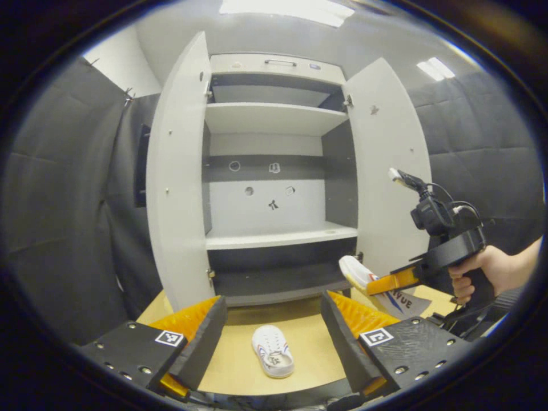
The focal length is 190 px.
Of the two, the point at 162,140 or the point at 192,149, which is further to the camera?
the point at 192,149

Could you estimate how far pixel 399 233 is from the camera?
1.206ft

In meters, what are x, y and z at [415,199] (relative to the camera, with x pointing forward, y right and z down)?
(0.317, 0.317, -0.016)

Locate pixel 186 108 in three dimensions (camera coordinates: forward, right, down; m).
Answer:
(0.290, -0.176, -0.223)

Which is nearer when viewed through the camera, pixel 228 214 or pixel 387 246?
pixel 387 246

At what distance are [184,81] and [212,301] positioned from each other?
39.0 cm

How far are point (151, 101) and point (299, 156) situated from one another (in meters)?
0.870

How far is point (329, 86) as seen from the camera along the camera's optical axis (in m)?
0.556

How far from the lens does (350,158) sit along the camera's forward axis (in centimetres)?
57.5

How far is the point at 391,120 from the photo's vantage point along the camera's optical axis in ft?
1.149

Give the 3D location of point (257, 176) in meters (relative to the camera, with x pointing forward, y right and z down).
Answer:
(0.729, -0.068, -0.133)

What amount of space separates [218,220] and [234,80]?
0.627 m

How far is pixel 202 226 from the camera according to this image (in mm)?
452

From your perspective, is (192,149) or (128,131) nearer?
(192,149)

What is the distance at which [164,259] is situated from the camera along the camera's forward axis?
0.662ft

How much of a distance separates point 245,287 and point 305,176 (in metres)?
0.563

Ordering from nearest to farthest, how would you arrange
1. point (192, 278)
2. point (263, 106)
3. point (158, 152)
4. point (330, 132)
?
1. point (158, 152)
2. point (192, 278)
3. point (263, 106)
4. point (330, 132)

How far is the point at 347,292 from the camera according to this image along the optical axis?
55.6 cm

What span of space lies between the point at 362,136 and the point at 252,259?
681 millimetres

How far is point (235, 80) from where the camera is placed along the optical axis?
20.40 inches

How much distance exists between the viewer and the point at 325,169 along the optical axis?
76.5 cm

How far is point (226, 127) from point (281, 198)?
0.400 meters

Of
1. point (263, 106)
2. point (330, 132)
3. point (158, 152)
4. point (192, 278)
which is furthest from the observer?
point (330, 132)
